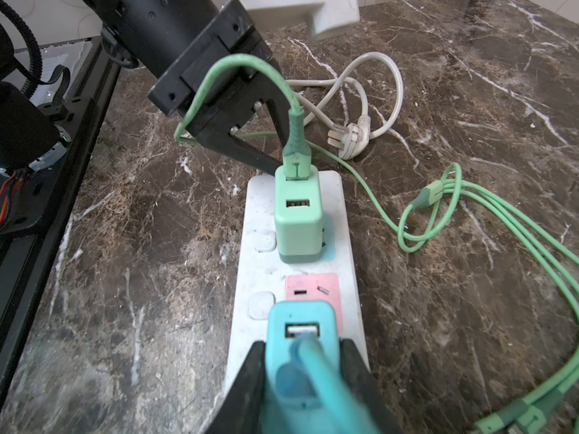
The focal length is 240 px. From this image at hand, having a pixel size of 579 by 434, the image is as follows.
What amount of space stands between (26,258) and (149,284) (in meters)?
0.119

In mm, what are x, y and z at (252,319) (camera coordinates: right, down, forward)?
(-22, 57, 146)

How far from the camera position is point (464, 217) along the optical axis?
199 mm

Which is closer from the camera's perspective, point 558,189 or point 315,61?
point 558,189

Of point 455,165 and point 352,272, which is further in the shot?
point 455,165

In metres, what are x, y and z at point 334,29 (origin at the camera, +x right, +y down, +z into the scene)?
(0.031, -0.119, 0.163)

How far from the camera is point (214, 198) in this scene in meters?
0.238

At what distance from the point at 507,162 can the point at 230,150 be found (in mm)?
259

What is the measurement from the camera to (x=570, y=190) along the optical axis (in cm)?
20.2

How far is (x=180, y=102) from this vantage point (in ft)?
0.420

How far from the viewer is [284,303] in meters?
0.091

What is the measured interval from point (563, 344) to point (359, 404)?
0.589 ft

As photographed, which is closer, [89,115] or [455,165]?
[455,165]

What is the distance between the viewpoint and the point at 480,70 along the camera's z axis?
307 millimetres

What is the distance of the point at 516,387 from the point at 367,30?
1.507 ft

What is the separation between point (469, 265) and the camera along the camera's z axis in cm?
17.8

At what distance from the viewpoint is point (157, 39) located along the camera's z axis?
138 millimetres

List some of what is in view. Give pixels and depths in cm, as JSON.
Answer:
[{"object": "tabletop", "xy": [484, 113], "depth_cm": 26.3}, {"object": "mint green plug", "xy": [298, 221], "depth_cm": 12.7}, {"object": "teal-blue plug", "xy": [301, 322], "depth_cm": 8.6}, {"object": "pink socket", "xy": [312, 288], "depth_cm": 14.8}, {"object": "power strip", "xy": [258, 210], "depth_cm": 18.7}]
